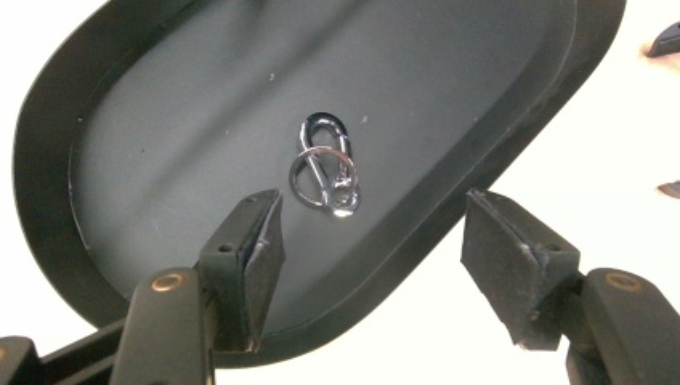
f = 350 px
How wide does the hand have to open to take the small silver carabiner clip located at x=339, y=188? Use a full sentence.
Answer: The breadth of the small silver carabiner clip located at x=339, y=188 is about 29 millimetres.
Please determine how far apart the dark oval tray located at x=180, y=87 and the small silver carabiner clip located at x=339, y=188 are. Use a full sentence.
Answer: The distance of the dark oval tray located at x=180, y=87 from the small silver carabiner clip located at x=339, y=188 is about 86 millimetres.
The length of the small silver carabiner clip located at x=339, y=188 is what? Use a full sentence.
Answer: At full length, the small silver carabiner clip located at x=339, y=188 measures close to 45 millimetres.
Give me the depth of the dark oval tray located at x=180, y=87. Use a full sentence.
Answer: Along the camera's viewing axis, the dark oval tray located at x=180, y=87 is 158 millimetres out.
